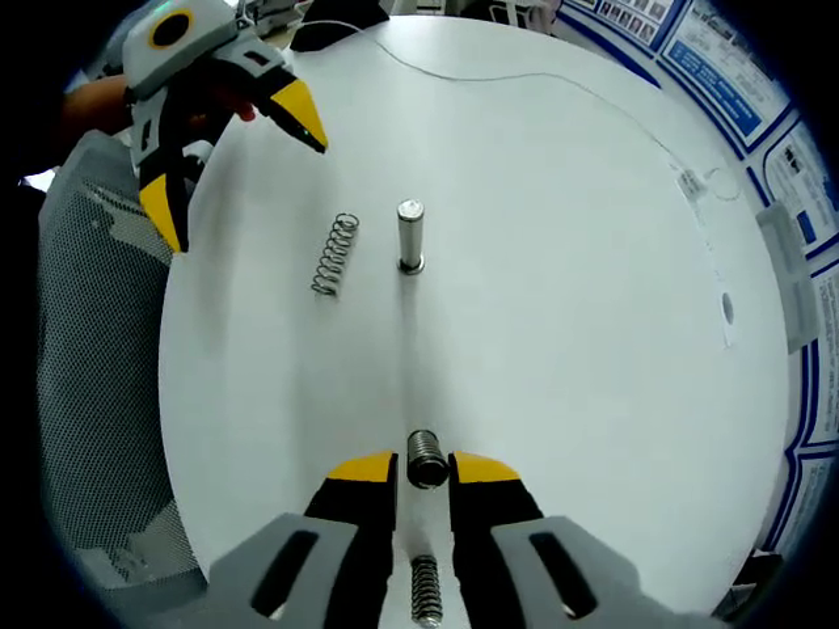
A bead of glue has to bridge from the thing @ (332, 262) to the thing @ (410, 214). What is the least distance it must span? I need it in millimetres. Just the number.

34

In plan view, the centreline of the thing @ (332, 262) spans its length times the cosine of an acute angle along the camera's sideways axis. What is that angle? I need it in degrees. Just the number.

78

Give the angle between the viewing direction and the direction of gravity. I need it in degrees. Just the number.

14

